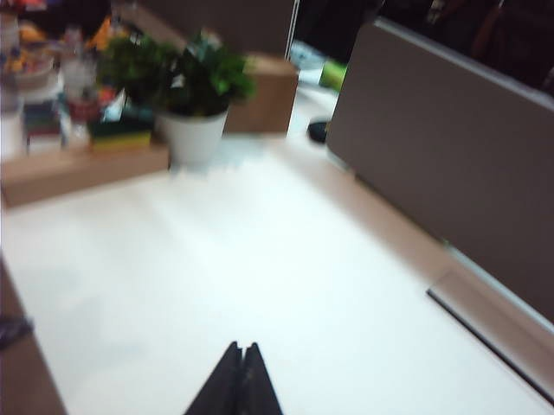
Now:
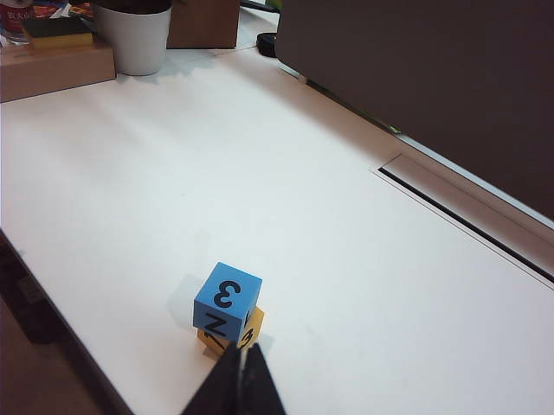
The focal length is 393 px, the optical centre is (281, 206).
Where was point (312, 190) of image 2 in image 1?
[352, 318]
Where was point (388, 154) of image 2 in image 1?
[436, 271]
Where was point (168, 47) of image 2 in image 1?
[221, 133]
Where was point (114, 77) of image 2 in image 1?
[168, 167]
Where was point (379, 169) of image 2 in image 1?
[427, 290]
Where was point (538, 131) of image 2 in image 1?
out of view
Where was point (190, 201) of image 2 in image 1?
[226, 327]
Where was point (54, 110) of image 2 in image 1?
[106, 207]
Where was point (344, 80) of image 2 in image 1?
[395, 184]
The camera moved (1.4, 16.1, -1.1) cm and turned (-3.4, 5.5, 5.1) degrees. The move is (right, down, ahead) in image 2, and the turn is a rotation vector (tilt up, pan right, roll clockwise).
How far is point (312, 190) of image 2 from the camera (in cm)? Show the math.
Same point in image 1: (352, 318)
Lens distortion: small
Corrected for the turn = (352, 318) rotated by (3.4, -5.5, -5.1) degrees = (321, 287)
Shift in y = 287 - 190 = 97 px
Pixels from centre = 287 - 206 = 81 px
Depth = (focal length * move down - pixels from centre * move ahead) / shift = (393 * 16.1 - 81 * (-1.1)) / 97 = (6327.3 - (-89.1)) / 97 = 6416.4 / 97 = 66.1 cm
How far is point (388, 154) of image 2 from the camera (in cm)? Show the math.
Same point in image 1: (436, 271)
Lens distortion: small
Corrected for the turn = (436, 271) rotated by (3.4, -5.5, -5.1) degrees = (397, 234)
Shift in y = 234 - 154 = 80 px
Pixels from centre = 234 - 206 = 28 px
Depth = (focal length * move down - pixels from centre * move ahead) / shift = (393 * 16.1 - 28 * (-1.1)) / 80 = (6327.3 - (-30.8)) / 80 = 6358.1 / 80 = 79.5 cm
